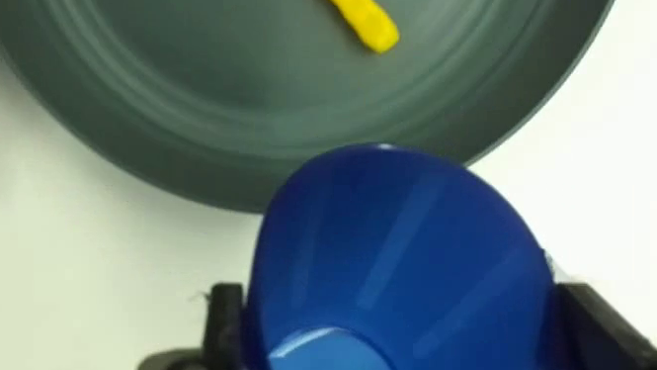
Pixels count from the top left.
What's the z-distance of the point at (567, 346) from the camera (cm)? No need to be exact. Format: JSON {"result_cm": 16}
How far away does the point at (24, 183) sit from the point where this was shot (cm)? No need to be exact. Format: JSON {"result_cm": 30}
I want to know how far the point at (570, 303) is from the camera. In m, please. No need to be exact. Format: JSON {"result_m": 0.16}
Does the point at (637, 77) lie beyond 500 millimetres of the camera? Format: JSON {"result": false}
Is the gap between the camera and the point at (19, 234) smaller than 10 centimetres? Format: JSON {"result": false}
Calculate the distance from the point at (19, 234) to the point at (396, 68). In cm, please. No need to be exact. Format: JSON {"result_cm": 18}
